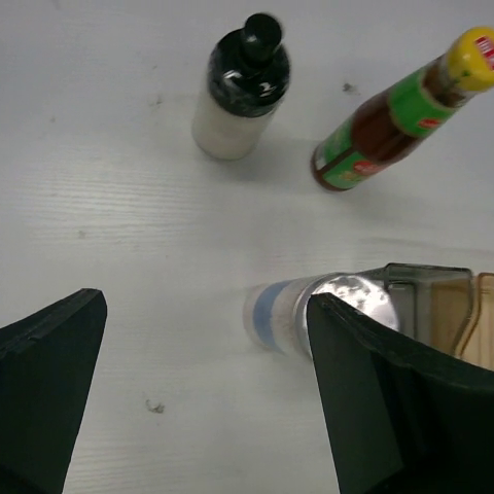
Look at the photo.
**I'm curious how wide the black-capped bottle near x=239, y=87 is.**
5.6 centimetres

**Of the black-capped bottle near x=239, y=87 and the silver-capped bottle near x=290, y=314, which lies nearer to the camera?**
the silver-capped bottle

